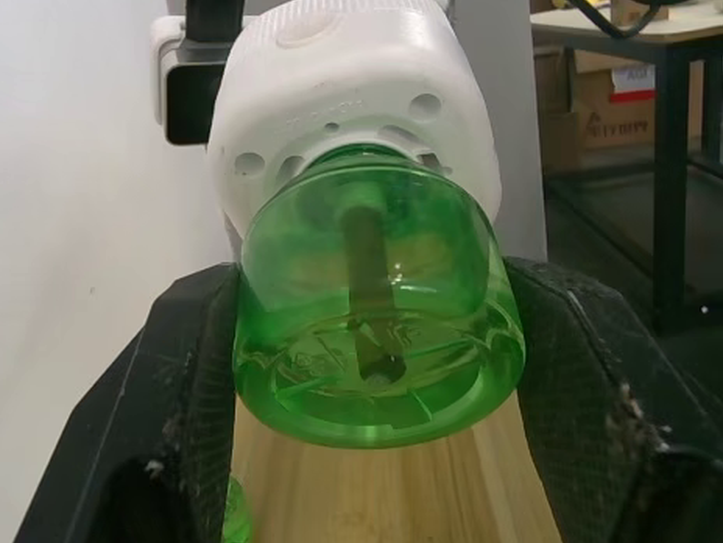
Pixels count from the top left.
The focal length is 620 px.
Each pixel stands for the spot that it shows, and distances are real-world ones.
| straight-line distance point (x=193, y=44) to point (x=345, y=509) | 0.248 metres |
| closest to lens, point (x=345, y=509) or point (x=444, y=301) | point (x=444, y=301) |
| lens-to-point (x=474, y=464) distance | 0.346 metres |
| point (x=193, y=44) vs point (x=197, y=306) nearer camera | point (x=197, y=306) |
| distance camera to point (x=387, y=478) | 0.348 metres |
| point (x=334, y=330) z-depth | 0.083 metres |
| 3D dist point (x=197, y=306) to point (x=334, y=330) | 0.018 metres |
